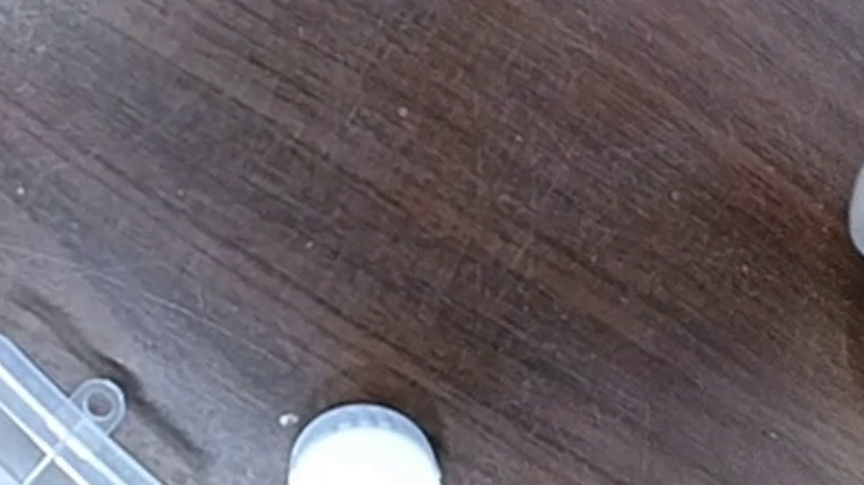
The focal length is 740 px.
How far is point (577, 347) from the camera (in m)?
0.14
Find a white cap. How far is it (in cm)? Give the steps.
Location: (367, 473)
Opposite edges: (289, 483), (440, 483)
Apparent size = 440 - 289 = 151 px
Real size ~ 2.9 cm
Distance = focal length * real size / apparent size = 740 * 2.9 / 151 = 14.2 cm
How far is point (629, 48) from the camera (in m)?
0.14
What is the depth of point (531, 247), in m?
0.14
